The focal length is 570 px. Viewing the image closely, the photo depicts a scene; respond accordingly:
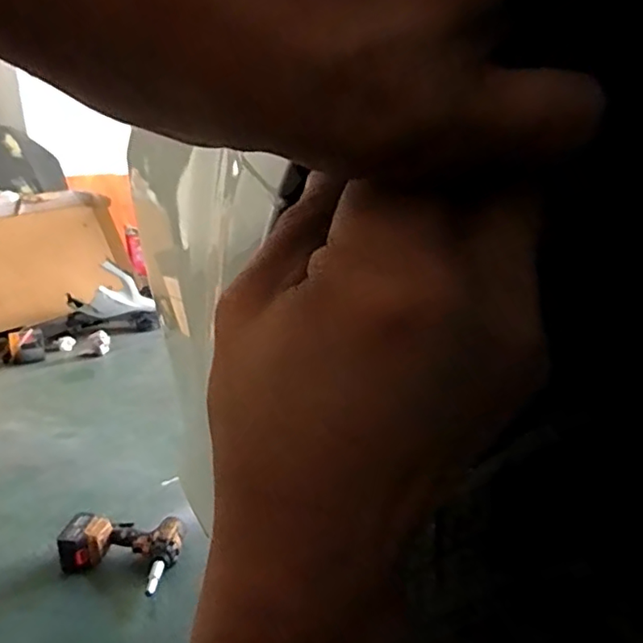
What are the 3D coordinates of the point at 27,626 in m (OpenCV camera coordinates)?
(-0.504, 0.523, 0.886)

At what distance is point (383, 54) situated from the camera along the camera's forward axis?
97 millimetres

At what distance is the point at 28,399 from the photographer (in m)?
1.955

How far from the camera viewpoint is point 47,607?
3.025 ft

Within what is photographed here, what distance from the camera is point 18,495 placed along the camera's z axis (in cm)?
131.3

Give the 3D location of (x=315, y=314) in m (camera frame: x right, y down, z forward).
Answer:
(-0.003, -0.001, 0.127)

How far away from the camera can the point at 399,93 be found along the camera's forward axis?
10.1cm

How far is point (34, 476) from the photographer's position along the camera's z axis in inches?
54.75

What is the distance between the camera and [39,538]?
1127mm

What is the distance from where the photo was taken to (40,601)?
94.3cm

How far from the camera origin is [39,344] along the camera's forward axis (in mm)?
2482
